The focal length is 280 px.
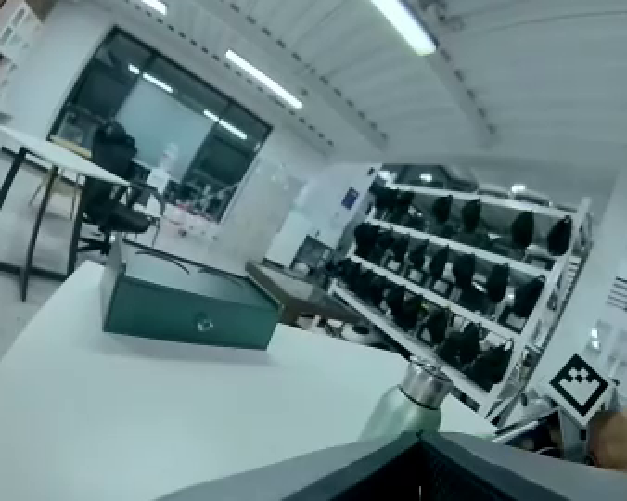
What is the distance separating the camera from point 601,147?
157.2cm

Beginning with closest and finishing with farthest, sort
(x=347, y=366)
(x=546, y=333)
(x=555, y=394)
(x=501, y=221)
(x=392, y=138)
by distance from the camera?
(x=555, y=394) < (x=347, y=366) < (x=546, y=333) < (x=501, y=221) < (x=392, y=138)

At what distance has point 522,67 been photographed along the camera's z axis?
1620 millimetres

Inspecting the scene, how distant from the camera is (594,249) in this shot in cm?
130.3

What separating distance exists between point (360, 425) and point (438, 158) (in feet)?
11.84

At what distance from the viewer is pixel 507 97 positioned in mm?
1994

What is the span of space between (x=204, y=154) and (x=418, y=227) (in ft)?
12.49

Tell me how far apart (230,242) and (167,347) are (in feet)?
14.86

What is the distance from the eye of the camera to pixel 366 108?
149.46 inches

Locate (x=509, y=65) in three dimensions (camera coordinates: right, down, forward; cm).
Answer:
(138.7, -155.5, 169.9)

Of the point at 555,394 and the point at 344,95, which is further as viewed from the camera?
the point at 344,95

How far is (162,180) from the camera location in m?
4.63

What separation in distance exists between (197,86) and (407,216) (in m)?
4.19

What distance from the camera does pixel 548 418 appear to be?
17.6 centimetres

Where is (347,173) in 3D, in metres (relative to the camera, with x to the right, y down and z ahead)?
(0.539, -1.318, 4.822)

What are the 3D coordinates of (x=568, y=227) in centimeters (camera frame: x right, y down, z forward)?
(142.8, -19.3, 118.6)

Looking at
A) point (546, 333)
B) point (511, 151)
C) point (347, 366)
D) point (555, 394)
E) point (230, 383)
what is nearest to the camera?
point (555, 394)

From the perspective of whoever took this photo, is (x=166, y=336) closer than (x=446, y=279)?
Yes

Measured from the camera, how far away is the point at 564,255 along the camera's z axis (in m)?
1.19

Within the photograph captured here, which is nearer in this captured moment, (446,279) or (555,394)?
(555,394)

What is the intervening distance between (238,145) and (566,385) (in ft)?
17.40

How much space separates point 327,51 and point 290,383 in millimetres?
3651

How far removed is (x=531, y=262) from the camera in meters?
1.52
